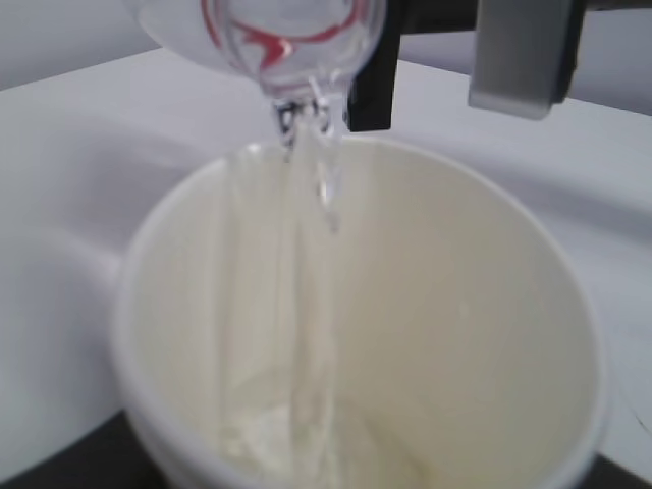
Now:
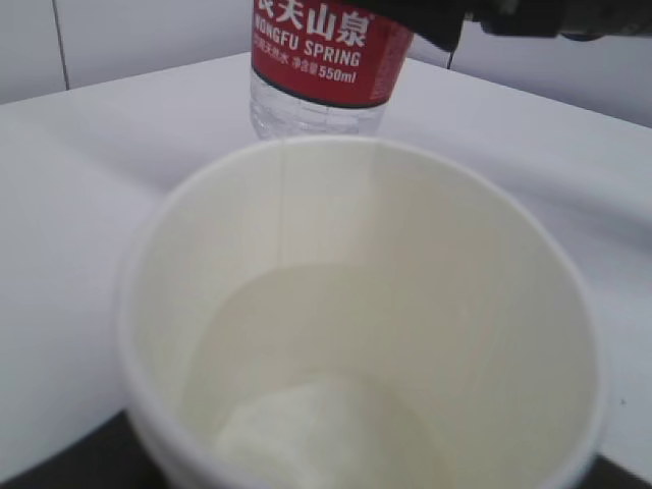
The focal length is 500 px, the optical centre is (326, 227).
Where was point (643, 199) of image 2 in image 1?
[555, 164]
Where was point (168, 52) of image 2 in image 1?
[72, 53]
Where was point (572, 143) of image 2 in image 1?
[488, 116]
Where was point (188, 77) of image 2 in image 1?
[96, 78]
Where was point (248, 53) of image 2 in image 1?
[161, 48]
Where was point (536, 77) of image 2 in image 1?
[453, 55]
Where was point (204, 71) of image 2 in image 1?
[113, 70]
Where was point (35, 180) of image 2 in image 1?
out of view
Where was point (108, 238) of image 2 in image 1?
[7, 256]
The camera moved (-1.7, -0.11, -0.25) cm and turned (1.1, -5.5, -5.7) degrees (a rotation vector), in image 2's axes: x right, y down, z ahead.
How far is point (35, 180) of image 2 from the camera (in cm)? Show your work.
Match in image 1: out of view, so can't triangulate
Depth ≈ 27.7 cm
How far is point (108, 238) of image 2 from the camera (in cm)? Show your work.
Match in image 1: (7, 256)
Lens distortion: small
With the camera's turn undone = (7, 256) rotated by (-1.1, 5.5, 5.7) degrees = (69, 236)
Disparity in x = 69 - 108 = -39 px
Pixels from centre = 69 - 326 = -257 px
Depth = (focal length * move right - pixels from centre * move ahead) / disparity = (500 * (-1.7) - (-257) * (-0.25)) / (-39) = (-850 - 64.25) / (-39) = -914.25 / (-39) = 23.4 cm
